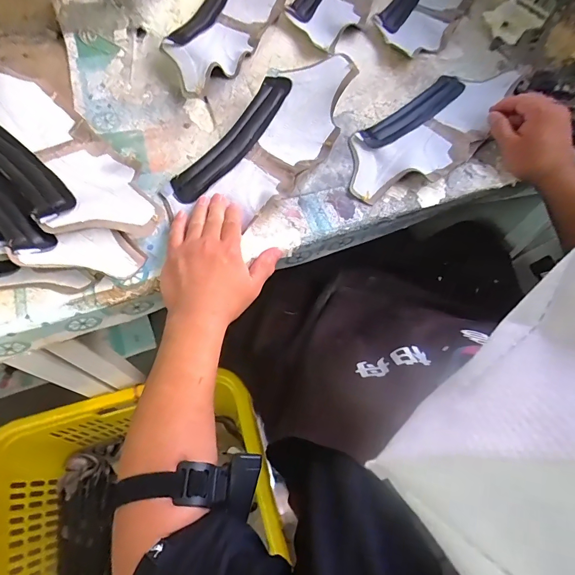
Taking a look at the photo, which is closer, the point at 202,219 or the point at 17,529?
the point at 202,219

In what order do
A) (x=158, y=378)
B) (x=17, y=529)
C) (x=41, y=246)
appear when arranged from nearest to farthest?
(x=158, y=378) → (x=41, y=246) → (x=17, y=529)

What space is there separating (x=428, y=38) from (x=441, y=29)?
3.1 centimetres

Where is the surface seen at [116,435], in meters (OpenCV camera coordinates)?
(-0.424, 0.365, 0.928)

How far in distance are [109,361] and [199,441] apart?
344mm

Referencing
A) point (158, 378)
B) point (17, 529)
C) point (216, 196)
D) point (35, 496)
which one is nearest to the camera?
point (158, 378)

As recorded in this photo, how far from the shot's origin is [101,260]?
16.73 inches

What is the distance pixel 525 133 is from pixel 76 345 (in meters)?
0.69

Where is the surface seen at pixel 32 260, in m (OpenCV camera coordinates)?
(-0.273, -0.028, 0.402)

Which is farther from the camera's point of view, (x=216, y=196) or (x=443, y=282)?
(x=443, y=282)

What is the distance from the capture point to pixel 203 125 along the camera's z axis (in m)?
0.57

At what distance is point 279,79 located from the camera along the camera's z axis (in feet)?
1.79

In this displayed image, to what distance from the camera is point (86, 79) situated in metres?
0.60

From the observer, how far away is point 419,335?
1.386ft

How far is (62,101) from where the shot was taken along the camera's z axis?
54.4cm

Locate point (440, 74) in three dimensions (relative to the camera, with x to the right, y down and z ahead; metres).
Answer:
(0.254, -0.354, 0.625)

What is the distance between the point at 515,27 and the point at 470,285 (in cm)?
46.3

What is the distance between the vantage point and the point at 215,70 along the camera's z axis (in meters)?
0.60

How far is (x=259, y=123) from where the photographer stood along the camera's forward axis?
0.53 meters

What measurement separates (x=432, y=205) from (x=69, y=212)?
0.46 meters

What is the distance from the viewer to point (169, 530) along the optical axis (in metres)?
0.31

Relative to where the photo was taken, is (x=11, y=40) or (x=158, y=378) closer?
(x=158, y=378)

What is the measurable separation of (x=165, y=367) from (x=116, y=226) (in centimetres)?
18.5
